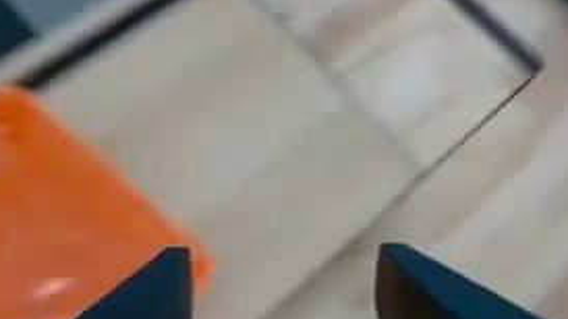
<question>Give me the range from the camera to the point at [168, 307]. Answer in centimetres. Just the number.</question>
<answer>8.2</answer>
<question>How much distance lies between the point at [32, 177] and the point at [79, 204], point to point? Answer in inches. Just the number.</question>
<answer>1.3</answer>
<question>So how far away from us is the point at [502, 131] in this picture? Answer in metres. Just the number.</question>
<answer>0.525</answer>
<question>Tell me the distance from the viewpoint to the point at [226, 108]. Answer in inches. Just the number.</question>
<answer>17.7</answer>
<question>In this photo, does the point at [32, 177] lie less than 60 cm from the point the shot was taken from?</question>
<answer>yes</answer>
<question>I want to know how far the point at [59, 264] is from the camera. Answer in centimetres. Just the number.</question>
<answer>38.4</answer>
